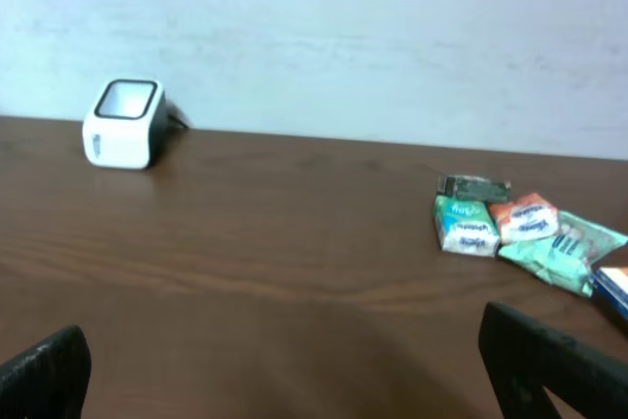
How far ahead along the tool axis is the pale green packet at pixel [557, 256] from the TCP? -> approx. 241mm
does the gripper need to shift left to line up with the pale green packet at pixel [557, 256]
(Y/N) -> N
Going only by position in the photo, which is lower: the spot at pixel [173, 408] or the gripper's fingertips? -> the spot at pixel [173, 408]
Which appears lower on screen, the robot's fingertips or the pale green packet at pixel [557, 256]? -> the robot's fingertips
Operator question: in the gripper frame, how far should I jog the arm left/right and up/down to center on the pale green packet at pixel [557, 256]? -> 271mm to the right, 123mm down
